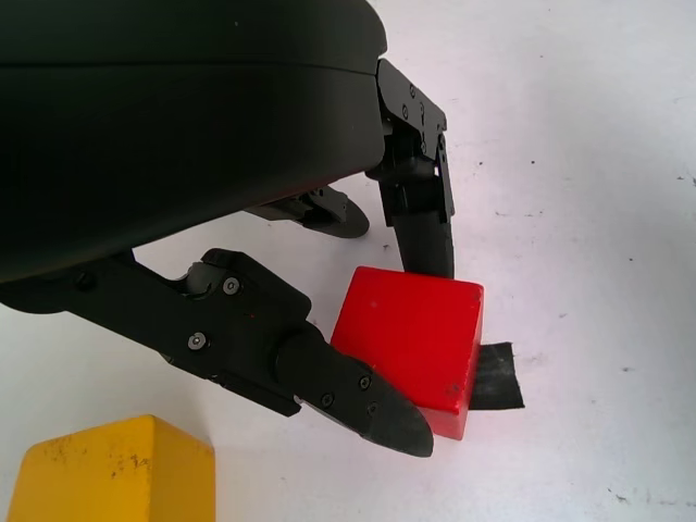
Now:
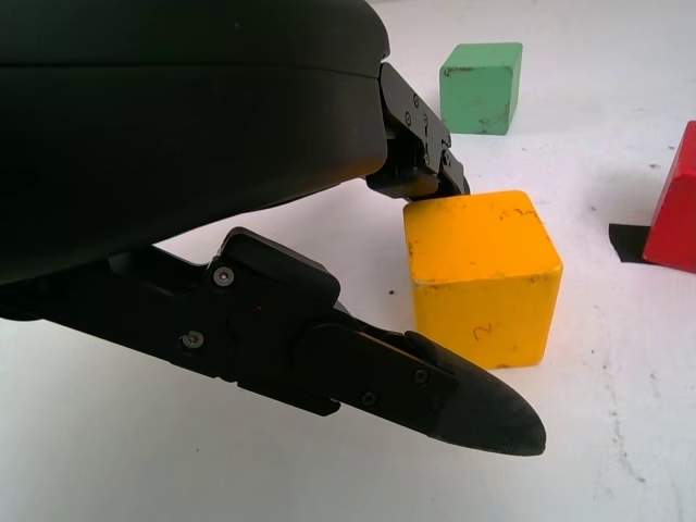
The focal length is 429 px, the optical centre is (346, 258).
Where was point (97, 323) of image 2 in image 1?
on the gripper
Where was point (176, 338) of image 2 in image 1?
on the gripper
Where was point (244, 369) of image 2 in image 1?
on the gripper
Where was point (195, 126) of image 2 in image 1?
on the gripper
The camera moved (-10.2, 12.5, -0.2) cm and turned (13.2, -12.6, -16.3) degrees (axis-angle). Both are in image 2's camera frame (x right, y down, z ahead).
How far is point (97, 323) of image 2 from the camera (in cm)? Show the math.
Same point in image 1: it moves with the camera, so can't triangulate
Depth ≈ 7.3 cm
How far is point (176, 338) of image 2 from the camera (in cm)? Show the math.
Same point in image 1: it moves with the camera, so can't triangulate
Depth ≈ 8.0 cm
